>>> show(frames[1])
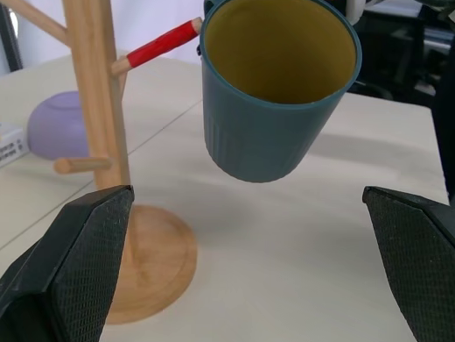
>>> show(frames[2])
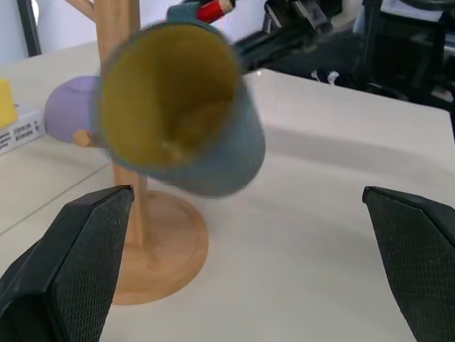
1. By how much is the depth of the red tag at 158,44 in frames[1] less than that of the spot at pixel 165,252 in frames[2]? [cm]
8.9 cm
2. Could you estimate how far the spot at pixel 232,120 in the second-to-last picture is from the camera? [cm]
18.2 cm
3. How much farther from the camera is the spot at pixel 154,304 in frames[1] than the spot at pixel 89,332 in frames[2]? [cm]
19.2 cm
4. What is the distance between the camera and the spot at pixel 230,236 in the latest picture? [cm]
32.0 cm
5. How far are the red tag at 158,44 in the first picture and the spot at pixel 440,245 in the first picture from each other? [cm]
17.5 cm
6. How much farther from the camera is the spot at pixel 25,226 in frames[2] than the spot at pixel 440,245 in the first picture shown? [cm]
23.8 cm
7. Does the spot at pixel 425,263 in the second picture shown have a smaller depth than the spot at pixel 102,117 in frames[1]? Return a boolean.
true
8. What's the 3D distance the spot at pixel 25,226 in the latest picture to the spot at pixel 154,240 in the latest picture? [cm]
12.3 cm
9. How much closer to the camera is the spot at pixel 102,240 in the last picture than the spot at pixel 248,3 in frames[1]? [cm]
11.0 cm
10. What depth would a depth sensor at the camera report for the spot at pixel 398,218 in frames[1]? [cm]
8.6 cm
